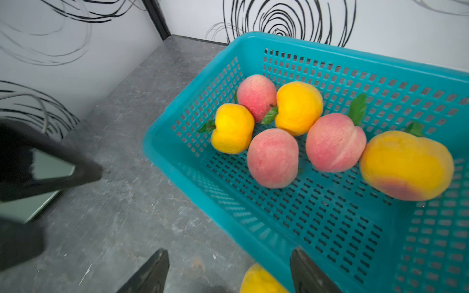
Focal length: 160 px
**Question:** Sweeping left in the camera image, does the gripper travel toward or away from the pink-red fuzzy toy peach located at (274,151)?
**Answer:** Away from

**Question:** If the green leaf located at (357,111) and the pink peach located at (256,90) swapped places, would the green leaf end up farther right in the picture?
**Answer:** No

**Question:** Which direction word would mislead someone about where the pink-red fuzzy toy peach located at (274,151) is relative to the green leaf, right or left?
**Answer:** Right

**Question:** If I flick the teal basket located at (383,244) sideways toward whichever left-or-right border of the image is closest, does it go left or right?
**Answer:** Right

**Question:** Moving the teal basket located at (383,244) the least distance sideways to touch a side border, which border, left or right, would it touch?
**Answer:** Right

